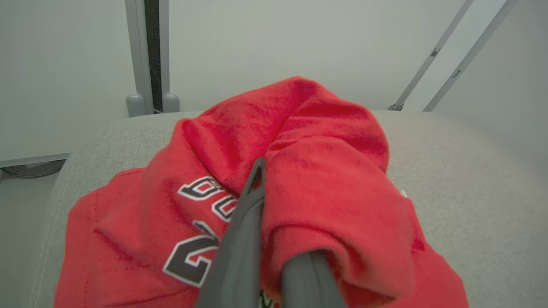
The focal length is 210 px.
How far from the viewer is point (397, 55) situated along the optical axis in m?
0.799

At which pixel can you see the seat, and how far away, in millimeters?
[471, 171], 362 millimeters

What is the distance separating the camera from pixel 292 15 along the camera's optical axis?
0.517m

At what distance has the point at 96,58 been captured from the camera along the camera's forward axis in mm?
405

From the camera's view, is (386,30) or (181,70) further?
(386,30)

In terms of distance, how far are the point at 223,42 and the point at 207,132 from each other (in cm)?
46.4

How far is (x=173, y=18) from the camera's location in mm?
419

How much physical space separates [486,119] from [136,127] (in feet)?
3.732

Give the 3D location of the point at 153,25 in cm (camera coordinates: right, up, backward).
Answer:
(-24.1, 25.8, -41.6)

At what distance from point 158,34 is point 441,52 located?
3.540ft

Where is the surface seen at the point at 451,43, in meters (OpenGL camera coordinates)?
(0.746, 0.448, -0.831)

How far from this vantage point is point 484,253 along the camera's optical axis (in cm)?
22.2

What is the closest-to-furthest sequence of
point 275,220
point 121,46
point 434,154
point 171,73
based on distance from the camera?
point 275,220, point 434,154, point 121,46, point 171,73

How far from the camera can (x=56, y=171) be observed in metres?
0.541

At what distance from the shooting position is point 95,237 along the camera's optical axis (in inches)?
4.06

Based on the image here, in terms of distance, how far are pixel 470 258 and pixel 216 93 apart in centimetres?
59.6

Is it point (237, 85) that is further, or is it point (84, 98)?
point (237, 85)

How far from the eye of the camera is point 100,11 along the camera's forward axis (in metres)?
0.360
